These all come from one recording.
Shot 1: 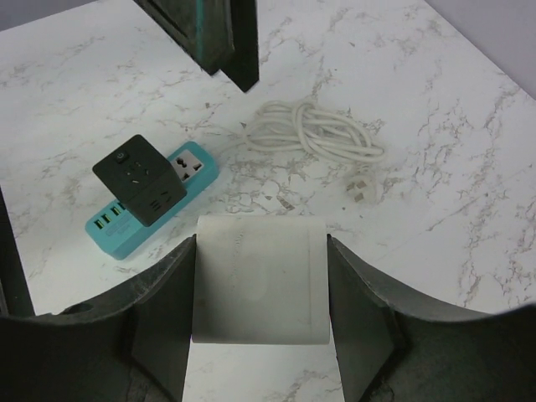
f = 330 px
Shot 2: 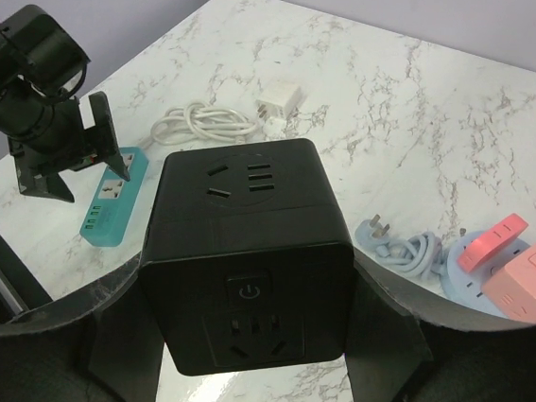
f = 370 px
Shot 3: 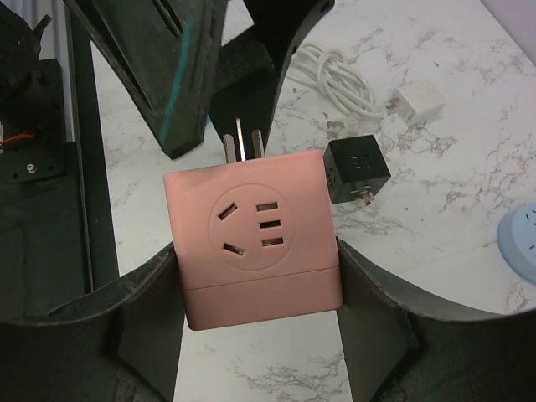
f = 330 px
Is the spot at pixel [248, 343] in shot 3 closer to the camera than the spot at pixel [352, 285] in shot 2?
no
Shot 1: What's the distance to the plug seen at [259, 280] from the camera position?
approximately 5.1 inches
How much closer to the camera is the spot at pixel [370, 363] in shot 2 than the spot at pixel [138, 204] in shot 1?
8.5 inches
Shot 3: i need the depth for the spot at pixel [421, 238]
approximately 15.9 inches
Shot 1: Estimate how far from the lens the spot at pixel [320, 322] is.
approximately 5.1 inches
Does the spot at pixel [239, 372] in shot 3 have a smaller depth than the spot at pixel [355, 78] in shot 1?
yes
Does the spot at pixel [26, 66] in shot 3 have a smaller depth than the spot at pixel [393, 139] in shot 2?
yes
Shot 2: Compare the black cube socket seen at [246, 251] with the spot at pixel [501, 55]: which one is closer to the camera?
the black cube socket seen at [246, 251]
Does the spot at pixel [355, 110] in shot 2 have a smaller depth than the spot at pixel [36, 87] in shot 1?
no
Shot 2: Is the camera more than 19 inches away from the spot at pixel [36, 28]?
no
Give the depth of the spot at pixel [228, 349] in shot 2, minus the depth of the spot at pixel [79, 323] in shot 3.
2.4 inches
